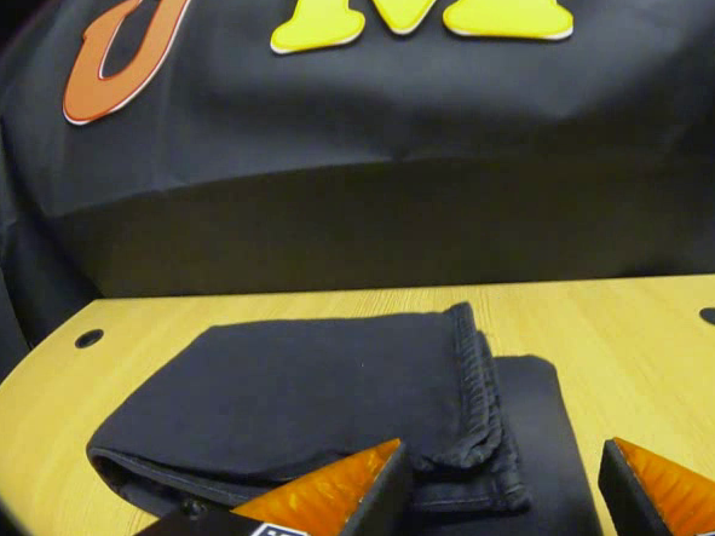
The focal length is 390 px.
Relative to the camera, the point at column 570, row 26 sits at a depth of 304 mm.
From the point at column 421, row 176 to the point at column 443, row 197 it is 38 mm.
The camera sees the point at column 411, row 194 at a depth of 426 mm.
